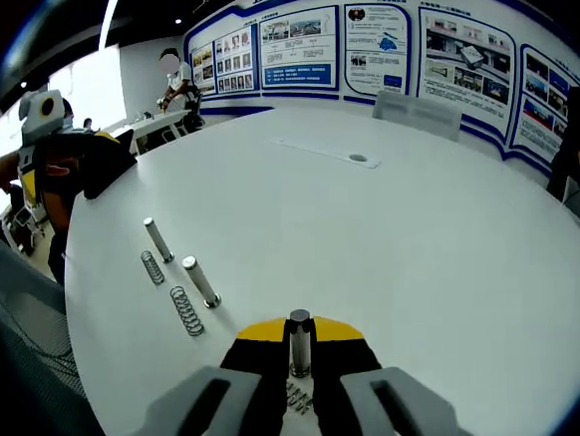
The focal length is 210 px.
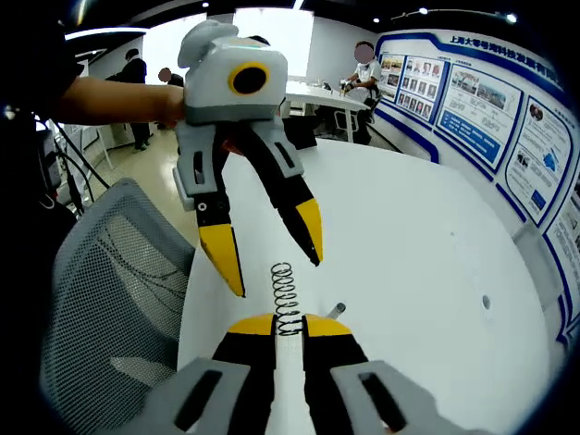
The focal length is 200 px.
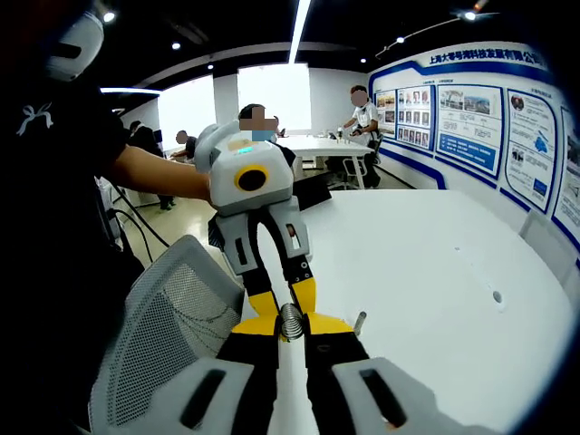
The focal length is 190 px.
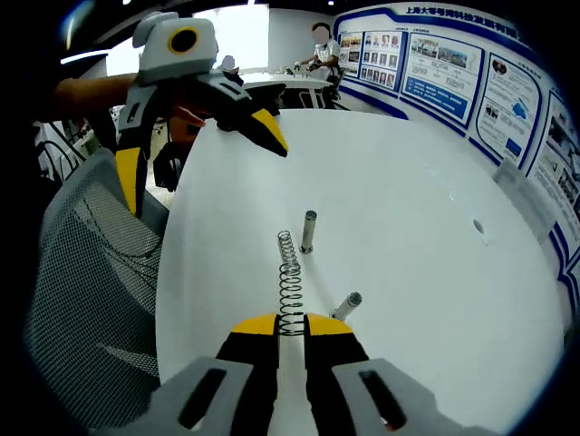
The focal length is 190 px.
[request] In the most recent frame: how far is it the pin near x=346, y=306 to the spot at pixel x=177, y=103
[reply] 26.9 centimeters
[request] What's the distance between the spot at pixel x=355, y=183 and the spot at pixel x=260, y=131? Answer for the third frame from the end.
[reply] 38.9 centimeters
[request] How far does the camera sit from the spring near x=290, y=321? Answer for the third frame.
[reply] 11.3 centimeters
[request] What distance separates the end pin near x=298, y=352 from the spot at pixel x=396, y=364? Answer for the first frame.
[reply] 8.2 centimeters
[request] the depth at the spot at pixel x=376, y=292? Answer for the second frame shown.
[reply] 26.6 centimeters
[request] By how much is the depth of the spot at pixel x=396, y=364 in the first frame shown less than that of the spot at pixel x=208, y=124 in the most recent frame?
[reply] 43.2 centimeters
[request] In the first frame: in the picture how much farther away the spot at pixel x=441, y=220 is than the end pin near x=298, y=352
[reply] 13.6 centimeters
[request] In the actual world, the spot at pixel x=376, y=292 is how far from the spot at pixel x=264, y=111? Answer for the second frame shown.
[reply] 28.4 centimeters
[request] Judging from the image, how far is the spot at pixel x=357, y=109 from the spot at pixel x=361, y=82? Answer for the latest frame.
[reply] 58.3 centimeters
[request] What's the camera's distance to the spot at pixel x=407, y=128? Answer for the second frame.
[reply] 257.6 centimeters
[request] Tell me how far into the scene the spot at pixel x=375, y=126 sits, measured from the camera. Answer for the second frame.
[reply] 356.0 centimeters
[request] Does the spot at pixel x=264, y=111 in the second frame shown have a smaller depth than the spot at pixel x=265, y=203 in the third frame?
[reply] Yes
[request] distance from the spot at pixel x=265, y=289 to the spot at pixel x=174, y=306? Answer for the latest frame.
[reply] 10.9 centimeters
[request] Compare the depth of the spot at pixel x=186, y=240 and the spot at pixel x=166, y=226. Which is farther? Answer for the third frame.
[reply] The spot at pixel x=166, y=226
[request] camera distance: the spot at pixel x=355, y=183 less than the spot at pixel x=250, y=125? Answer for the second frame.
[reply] No
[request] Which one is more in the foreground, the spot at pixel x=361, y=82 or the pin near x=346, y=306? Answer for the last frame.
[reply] The pin near x=346, y=306
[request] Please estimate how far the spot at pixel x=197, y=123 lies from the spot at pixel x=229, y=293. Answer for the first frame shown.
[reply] 307.3 centimeters
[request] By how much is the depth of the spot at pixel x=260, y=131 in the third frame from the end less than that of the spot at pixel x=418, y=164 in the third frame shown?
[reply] 244.0 centimeters
